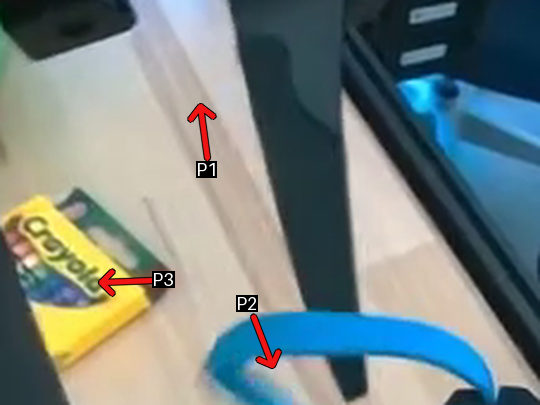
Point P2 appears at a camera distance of 319 mm.
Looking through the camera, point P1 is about 419 mm away.
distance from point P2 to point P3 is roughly 77 mm
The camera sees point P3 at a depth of 331 mm.
